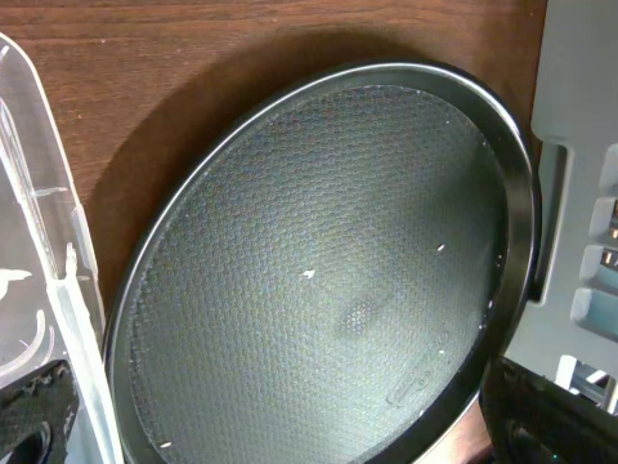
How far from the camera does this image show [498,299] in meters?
0.400

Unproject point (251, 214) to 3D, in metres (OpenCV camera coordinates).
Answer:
(-0.034, -0.010, 0.243)

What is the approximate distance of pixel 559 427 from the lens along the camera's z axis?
72 mm

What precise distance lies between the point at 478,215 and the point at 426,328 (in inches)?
4.08

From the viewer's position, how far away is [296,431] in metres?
0.325

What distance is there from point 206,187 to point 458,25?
0.200 metres

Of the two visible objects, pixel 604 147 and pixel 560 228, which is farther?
pixel 560 228

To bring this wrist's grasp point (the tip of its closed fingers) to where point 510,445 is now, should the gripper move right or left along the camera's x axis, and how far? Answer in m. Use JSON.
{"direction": "right", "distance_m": 0.048}

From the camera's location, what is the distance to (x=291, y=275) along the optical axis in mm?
272

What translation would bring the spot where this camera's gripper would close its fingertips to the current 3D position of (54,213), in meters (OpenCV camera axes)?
(-0.112, -0.043, 0.093)

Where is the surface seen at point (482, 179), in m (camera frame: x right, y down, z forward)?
(0.135, -0.041, 0.337)

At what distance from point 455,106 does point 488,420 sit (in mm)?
243

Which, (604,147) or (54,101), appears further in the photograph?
(604,147)

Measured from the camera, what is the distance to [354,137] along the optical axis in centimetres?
26.2

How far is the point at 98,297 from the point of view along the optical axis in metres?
0.208

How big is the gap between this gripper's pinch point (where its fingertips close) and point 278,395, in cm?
22.4

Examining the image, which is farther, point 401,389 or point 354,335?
point 401,389

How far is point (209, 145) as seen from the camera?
20.0cm

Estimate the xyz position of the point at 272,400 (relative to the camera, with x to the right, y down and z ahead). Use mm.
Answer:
(-27, 121, 300)

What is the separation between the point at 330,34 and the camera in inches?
9.30

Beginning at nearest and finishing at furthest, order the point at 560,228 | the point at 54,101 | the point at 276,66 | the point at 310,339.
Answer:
1. the point at 54,101
2. the point at 276,66
3. the point at 310,339
4. the point at 560,228

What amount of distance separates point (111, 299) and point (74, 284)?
2.2 cm

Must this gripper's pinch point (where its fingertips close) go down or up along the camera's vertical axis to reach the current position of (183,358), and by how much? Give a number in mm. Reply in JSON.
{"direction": "down", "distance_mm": 44}

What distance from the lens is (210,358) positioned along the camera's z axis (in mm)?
261

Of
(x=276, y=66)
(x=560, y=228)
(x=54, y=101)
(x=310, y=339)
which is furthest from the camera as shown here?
(x=560, y=228)

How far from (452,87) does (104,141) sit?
0.211m

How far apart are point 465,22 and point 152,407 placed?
32.1 cm
